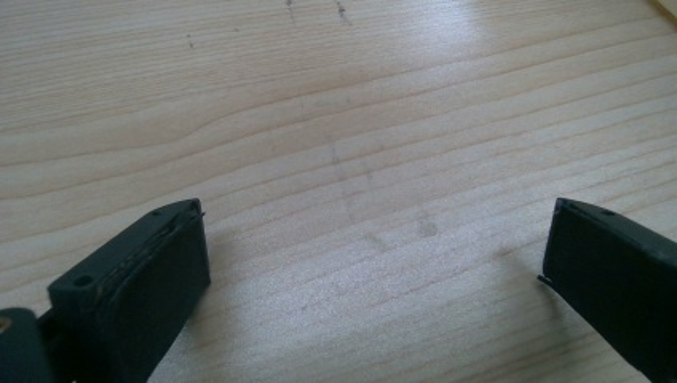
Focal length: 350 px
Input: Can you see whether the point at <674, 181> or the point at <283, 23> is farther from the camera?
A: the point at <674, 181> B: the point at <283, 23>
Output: B
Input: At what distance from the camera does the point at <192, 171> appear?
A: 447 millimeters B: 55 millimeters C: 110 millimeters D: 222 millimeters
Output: C
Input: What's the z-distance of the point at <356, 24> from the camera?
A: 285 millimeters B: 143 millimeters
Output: B
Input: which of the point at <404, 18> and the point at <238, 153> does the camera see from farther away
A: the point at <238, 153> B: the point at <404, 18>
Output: B
